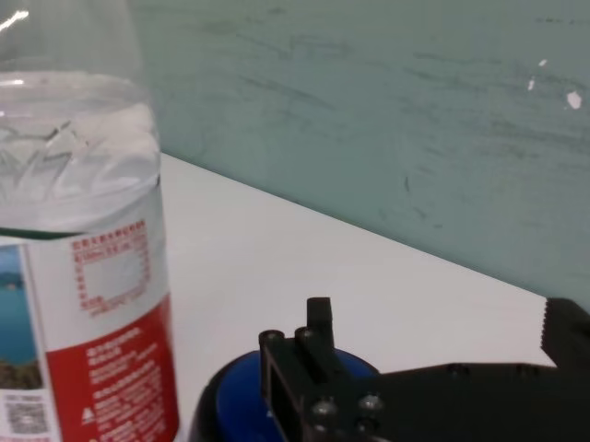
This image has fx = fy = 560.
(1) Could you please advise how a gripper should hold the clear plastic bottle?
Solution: Gently, without squeezing too hard.
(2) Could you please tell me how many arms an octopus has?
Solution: An octopus has eight arms.
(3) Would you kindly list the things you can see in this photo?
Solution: I can see a clear plastic bottle with a printed label, a rounded blue object, black gripper parts, a white surface and a grey-green wall.
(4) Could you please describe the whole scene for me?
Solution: A black gripper reaches over a white surface, with a rounded blue object partly hidden behind it. A clear bottle with a red and white label stands on the left. Behind them is a grey-green wall with some scuffs and chipped spots.
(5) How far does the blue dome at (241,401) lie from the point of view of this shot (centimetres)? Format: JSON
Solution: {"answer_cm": 20.8}
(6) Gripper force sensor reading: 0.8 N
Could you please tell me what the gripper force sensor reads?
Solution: The gripper force sensor reads 0.8 N.
